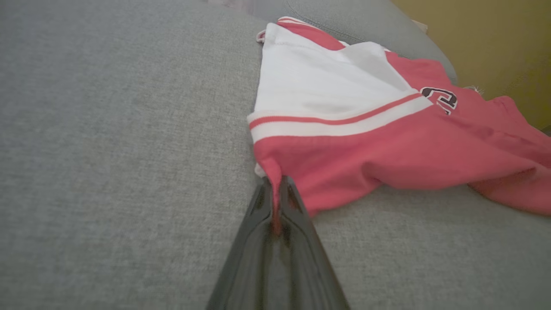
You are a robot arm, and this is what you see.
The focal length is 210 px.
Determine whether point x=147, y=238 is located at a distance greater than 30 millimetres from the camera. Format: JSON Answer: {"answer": true}
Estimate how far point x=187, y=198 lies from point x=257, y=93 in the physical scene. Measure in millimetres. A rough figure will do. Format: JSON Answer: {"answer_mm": 82}
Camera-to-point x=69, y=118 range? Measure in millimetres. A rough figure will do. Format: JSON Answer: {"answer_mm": 93}
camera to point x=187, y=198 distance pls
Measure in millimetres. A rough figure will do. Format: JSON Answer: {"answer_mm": 88}
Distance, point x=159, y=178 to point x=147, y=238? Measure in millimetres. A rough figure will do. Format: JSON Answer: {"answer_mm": 25}
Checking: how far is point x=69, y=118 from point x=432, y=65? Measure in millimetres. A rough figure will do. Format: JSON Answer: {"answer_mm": 336}
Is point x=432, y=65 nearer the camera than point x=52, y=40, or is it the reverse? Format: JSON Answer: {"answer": "point x=52, y=40"}
